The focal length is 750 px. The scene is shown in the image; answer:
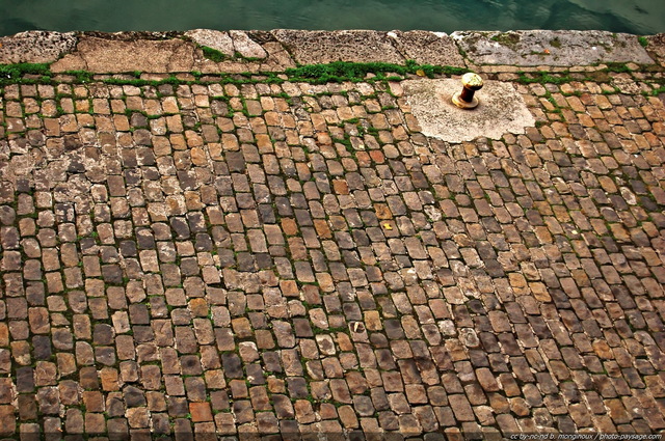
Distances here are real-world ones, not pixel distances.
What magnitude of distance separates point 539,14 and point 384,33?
356cm

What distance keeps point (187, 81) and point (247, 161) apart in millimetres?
1270

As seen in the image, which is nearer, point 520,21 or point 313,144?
point 313,144

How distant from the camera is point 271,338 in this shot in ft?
19.4

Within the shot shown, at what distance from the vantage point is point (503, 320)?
634 centimetres

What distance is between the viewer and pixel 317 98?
7895 mm

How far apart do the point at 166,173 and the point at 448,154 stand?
9.24 ft

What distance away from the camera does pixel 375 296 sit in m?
6.32

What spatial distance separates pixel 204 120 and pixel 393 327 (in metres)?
2.86

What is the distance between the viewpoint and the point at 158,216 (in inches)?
257

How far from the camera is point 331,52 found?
841 cm

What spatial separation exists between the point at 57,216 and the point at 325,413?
2831mm

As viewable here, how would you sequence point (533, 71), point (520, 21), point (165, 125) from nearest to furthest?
point (165, 125) → point (533, 71) → point (520, 21)

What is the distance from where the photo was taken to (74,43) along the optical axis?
784cm

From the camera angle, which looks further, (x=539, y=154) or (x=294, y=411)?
(x=539, y=154)

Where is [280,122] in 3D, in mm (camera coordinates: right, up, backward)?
(-531, 988, -7551)

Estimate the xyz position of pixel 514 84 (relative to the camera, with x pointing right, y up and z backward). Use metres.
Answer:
(2.09, 1.56, -8.55)

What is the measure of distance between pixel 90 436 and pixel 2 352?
956 millimetres

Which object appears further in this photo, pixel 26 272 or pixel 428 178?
pixel 428 178

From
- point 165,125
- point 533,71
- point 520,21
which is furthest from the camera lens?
point 520,21

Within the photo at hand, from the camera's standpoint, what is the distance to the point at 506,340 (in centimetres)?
621

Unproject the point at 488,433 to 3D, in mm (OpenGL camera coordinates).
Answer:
(1181, -1609, -5641)

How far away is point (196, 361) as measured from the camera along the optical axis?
568 centimetres
